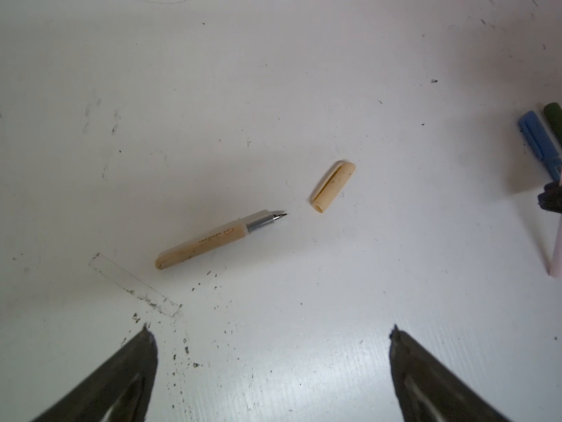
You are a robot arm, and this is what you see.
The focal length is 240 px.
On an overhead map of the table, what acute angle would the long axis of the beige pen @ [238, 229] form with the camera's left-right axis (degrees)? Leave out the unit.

22

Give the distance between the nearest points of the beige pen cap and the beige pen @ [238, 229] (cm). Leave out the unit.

2.9

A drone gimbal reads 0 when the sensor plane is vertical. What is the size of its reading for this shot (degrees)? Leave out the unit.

76

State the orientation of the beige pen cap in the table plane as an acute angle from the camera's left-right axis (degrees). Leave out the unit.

49

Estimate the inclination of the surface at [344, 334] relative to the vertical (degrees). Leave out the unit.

90

